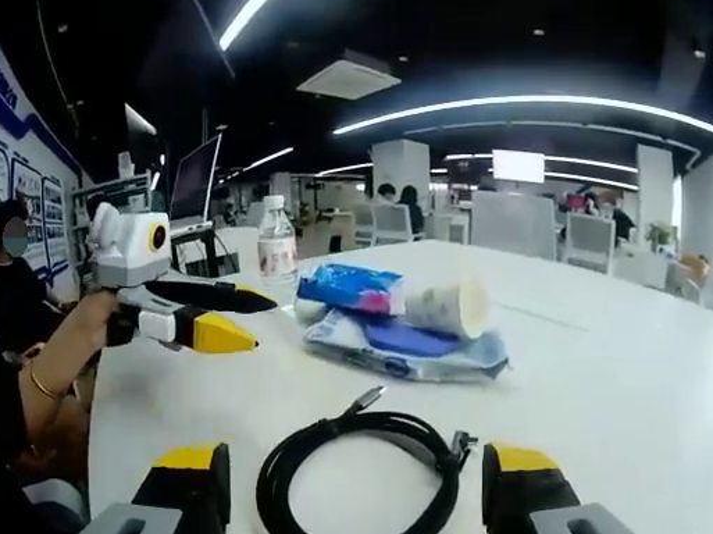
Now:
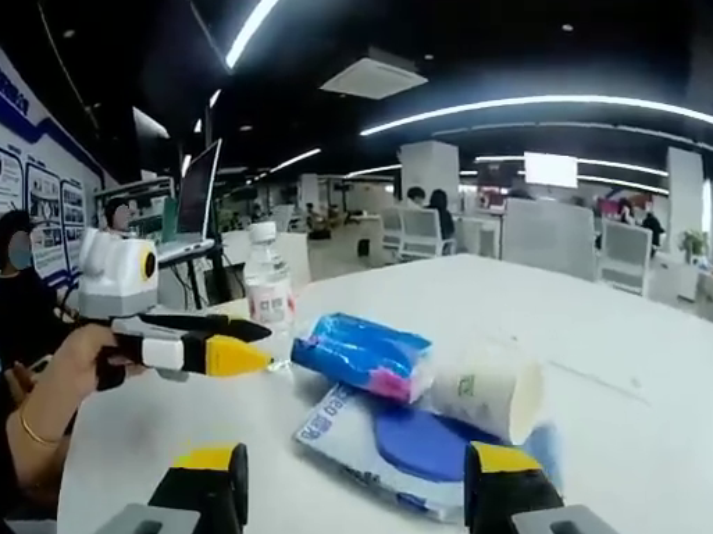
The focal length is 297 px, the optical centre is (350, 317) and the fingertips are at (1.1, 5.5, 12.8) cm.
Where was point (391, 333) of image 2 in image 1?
[374, 273]
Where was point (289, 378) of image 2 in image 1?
[292, 316]
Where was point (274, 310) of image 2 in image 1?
[282, 261]
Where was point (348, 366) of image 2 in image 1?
[343, 292]
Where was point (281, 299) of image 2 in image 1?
[287, 253]
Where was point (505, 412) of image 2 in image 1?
[456, 307]
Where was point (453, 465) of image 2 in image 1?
[425, 347]
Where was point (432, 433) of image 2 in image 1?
[409, 333]
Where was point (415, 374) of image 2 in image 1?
[393, 294]
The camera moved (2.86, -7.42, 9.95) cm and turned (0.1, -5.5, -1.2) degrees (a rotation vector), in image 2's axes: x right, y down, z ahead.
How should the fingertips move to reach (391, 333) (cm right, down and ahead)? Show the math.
In image 1: (374, 273)
Lens distortion: small
With the camera's turn undone = (374, 273) rotated by (-0.1, 5.5, 1.2) degrees = (404, 274)
Shift in y = 274 - 333 = -59 px
Pixels from centre = 274 - 317 = -43 px
Depth = (focal length * move down - pixels from centre * move ahead) / shift = (297 * (-7.42) - (-43) * 9.95) / (-59) = (-2203.74 - (-427.85)) / (-59) = -1775.89 / (-59) = 30.1 cm
Right of the camera = (x - centre x) * depth / focal length = (391 - 350) * 30.1 / 297 = 4.2 cm
Down from the camera = (y - centre y) * depth / focal length = (333 - 317) * 30.1 / 297 = 1.6 cm
Offset = (right, down, depth) - fingertips = (4.2, 1.6, 30.1) - (1.1, 5.5, 12.8) = (3.1, -3.9, 17.3) cm
Is that point where the fingertips would close? no
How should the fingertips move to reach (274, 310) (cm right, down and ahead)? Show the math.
In image 1: (282, 261)
Lens distortion: small
With the camera's turn undone = (282, 261) rotated by (-0.1, 5.5, 1.2) degrees = (313, 261)
Shift in y = 261 - 310 = -49 px
Pixels from centre = 261 - 317 = -56 px
Depth = (focal length * move down - pixels from centre * move ahead) / shift = (297 * (-7.42) - (-56) * 9.95) / (-49) = (-2203.74 - (-557.2)) / (-49) = -1646.54 / (-49) = 33.6 cm
Right of the camera: about -8.8 cm
Down from the camera: about -0.7 cm
Offset = (right, down, depth) - fingertips = (-8.8, -0.7, 33.6) - (1.1, 5.5, 12.8) = (-9.9, -6.2, 20.8) cm
Is that point where the fingertips would close? no
